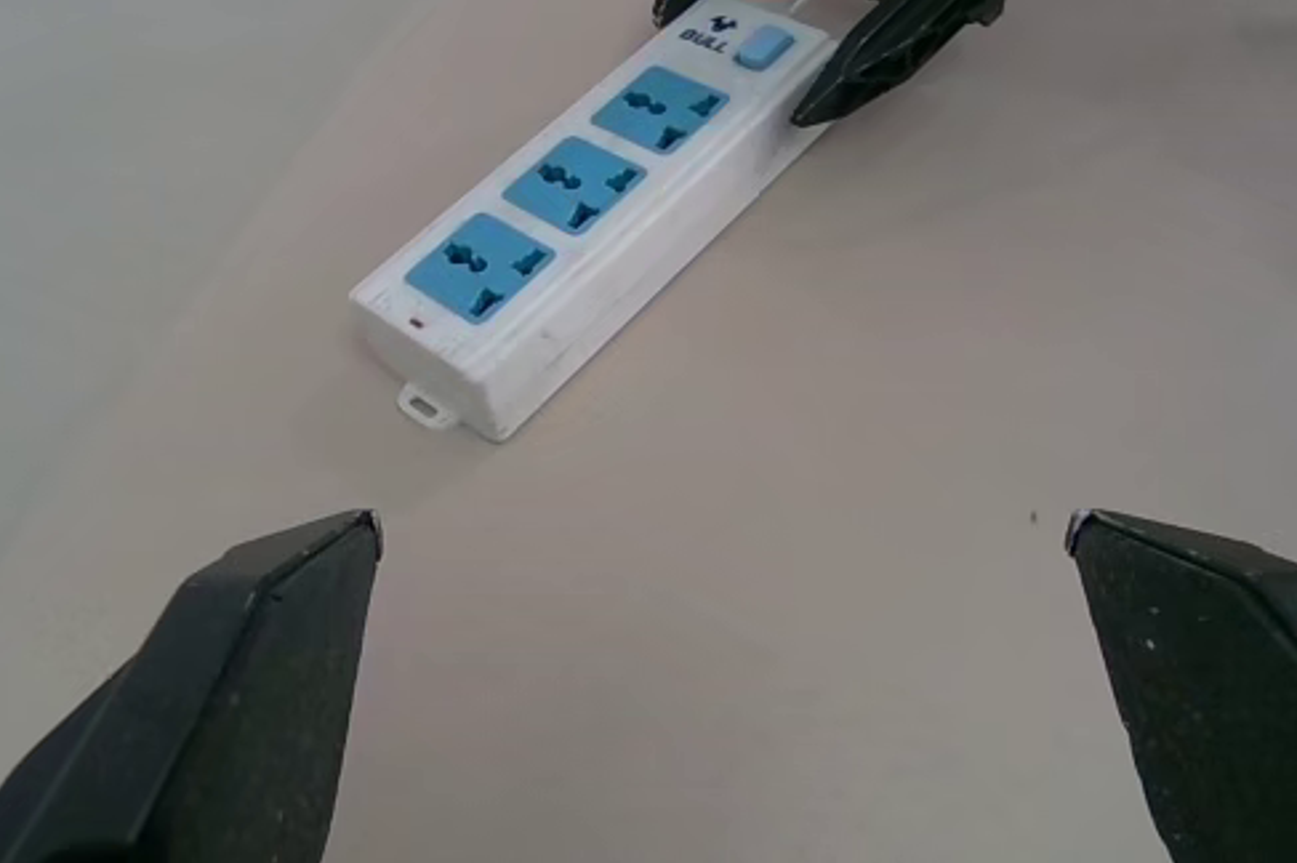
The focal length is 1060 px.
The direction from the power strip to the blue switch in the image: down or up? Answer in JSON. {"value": "up"}
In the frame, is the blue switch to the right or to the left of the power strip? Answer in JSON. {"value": "right"}
